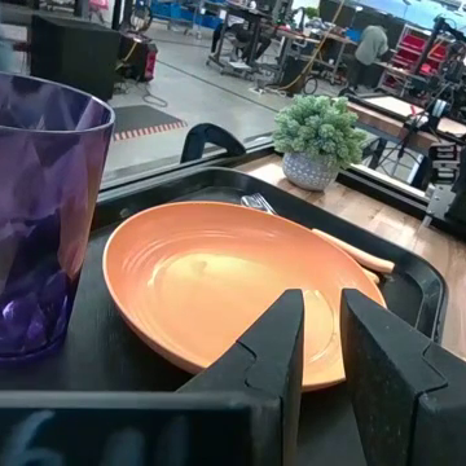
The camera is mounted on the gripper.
the cup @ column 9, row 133 vertical alignment error from the tool axis, hand camera (inches) = 1.4 up
sideways offset of the plate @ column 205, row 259 from fingertips (inches) = 3.6 to the left
the cup lateral side relative to the gripper = left
the plate z-depth (inches) = 16.2
the tan handle @ column 386, row 267 sideways distance from gripper (inches) = 4.2 to the right
the cup forward distance from tips along the gripper's axis (inches) = 3.7
